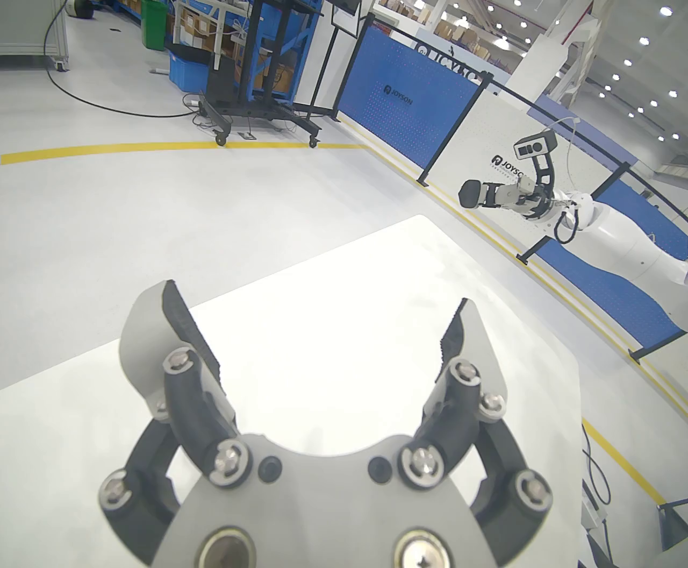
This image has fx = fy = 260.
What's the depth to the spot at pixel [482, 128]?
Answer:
The distance from the camera to the spot at pixel [482, 128] is 2.50 m.
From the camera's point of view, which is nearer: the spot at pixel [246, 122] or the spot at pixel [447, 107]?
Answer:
Between the spot at pixel [246, 122] and the spot at pixel [447, 107], the one more in the foreground is the spot at pixel [246, 122].
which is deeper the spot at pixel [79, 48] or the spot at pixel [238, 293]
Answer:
Comparing how far the spot at pixel [79, 48] and the spot at pixel [238, 293] are from the camera, the farther is the spot at pixel [79, 48].
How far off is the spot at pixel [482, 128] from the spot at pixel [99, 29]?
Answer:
distance from the spot at pixel [99, 29] to the spot at pixel [482, 128] is roughly 4.57 m
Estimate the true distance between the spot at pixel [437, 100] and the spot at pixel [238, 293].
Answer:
The 3D distance between the spot at pixel [437, 100] and the spot at pixel [238, 293] comes to 3.30 m.
